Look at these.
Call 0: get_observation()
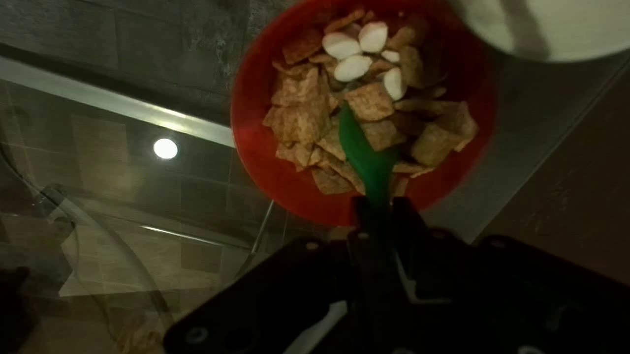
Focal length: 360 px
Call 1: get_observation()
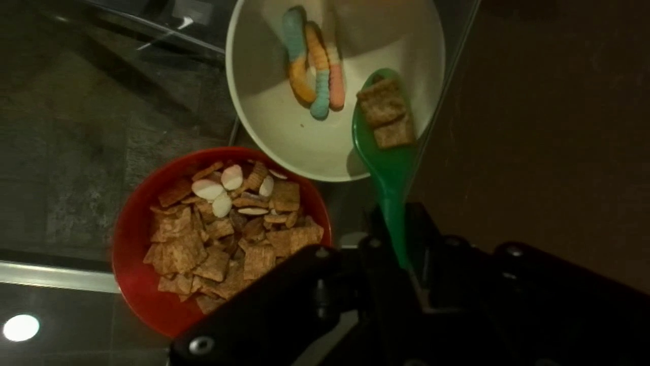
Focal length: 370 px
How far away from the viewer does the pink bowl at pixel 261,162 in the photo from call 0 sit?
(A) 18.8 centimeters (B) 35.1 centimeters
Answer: A
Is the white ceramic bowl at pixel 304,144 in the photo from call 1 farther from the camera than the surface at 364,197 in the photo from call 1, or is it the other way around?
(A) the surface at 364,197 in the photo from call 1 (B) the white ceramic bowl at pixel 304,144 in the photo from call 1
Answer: A
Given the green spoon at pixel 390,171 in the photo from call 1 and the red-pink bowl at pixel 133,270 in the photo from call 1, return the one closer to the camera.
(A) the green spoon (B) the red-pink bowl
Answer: A
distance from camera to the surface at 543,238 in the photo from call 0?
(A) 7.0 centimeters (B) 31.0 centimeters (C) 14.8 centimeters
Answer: B
